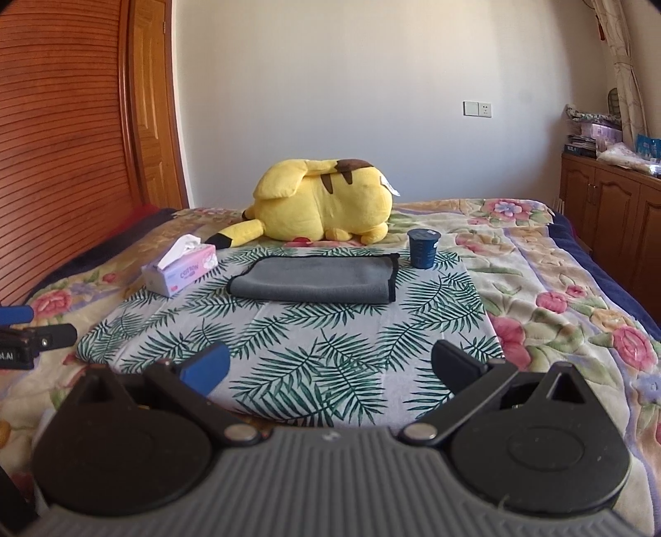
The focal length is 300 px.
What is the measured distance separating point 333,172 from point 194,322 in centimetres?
51.2

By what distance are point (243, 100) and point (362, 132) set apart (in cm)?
74.5

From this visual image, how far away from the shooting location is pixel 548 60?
109.4 cm

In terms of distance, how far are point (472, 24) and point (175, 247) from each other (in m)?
1.790

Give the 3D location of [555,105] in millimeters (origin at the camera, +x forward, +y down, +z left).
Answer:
(1208, -945, -1286)

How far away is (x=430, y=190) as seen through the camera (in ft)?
5.321

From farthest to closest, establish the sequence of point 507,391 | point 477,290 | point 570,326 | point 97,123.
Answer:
point 97,123 → point 477,290 → point 570,326 → point 507,391

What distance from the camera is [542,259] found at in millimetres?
606

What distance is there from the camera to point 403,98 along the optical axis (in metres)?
1.426

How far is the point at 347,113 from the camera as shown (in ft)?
5.002

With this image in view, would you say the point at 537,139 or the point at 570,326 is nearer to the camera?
the point at 570,326

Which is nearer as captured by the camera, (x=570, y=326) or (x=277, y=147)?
(x=570, y=326)

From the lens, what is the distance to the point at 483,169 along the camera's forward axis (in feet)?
4.917

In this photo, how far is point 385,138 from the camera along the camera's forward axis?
5.078 feet

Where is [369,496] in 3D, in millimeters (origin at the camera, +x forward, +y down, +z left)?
(40, 37, -6)

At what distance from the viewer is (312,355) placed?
36.9 cm

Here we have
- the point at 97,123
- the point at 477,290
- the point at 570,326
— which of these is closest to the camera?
the point at 570,326

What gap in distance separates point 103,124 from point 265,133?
42.10 inches

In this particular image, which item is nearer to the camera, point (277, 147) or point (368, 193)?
point (368, 193)

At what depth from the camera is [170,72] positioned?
1484mm

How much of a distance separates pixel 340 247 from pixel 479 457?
644 mm

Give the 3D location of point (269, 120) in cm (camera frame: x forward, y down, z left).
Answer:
(161.7, -87.7, 36.6)

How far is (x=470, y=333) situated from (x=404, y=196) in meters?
1.402
